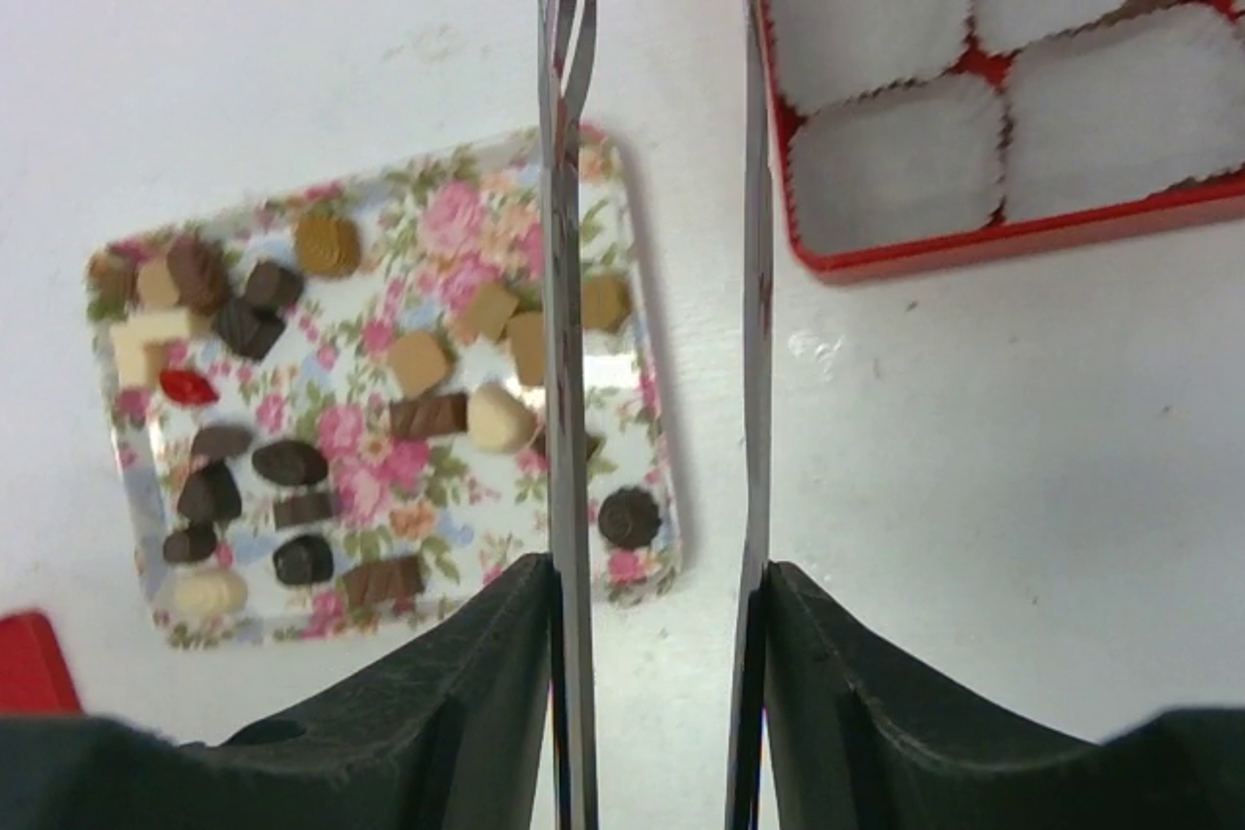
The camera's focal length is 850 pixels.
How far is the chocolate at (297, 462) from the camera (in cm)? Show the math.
Actual span ≈ 3.6 cm
Edge pixels: (252, 462), (326, 462)
Apparent span = 326 - 252 = 74 px
Depth = focal length * actual span / apparent span = 850 * 3.6 / 74 = 41.4 cm
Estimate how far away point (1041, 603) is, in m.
0.348
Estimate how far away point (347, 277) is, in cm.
40.9
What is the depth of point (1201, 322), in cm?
32.3
